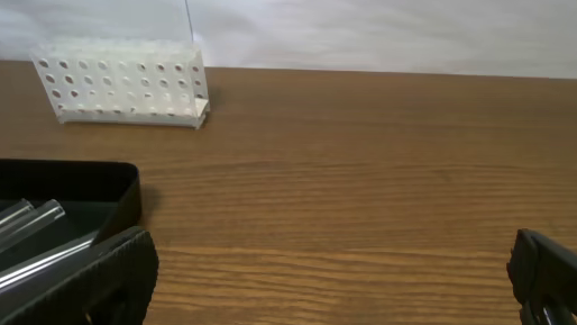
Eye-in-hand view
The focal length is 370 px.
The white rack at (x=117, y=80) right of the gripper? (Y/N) N
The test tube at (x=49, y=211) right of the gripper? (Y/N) N
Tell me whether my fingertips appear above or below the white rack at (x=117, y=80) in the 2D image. below
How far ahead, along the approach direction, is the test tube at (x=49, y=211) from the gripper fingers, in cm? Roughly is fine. approximately 15cm
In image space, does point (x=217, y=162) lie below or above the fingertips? above
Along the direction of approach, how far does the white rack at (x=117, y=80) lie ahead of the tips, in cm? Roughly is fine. approximately 31cm
